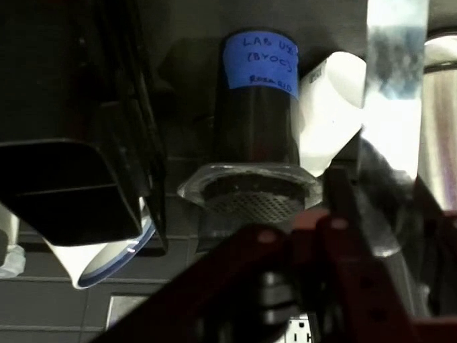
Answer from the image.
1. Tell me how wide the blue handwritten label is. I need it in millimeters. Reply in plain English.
My estimate is 56 millimetres.
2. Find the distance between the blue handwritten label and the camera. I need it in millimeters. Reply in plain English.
352 millimetres or so.
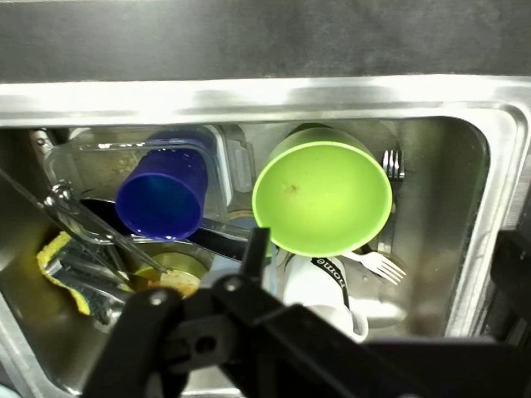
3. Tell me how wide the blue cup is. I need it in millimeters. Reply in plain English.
My estimate is 83 millimetres.
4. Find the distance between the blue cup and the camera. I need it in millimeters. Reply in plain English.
437 millimetres or so.
